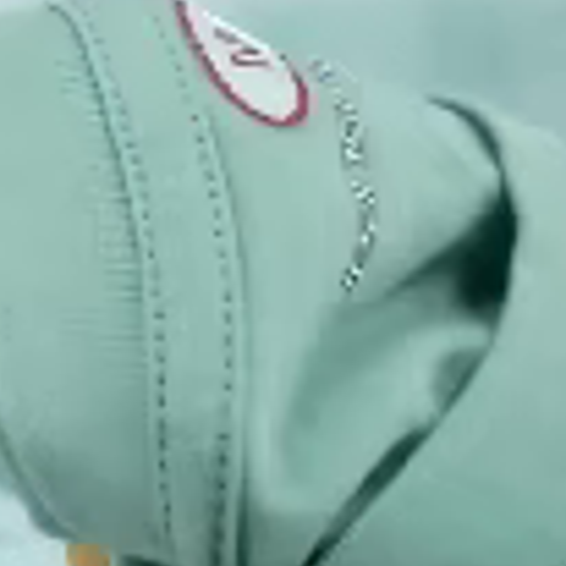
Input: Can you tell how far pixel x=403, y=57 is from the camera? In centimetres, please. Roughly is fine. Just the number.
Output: 55
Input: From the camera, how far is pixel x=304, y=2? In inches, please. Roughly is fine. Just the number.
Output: 22
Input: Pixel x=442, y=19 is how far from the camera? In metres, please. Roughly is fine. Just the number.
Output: 0.56
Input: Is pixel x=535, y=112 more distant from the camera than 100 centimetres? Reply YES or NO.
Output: NO
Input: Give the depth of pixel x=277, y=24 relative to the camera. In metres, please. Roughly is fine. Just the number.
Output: 0.54
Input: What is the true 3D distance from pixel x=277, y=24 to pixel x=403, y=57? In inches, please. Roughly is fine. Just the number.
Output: 2
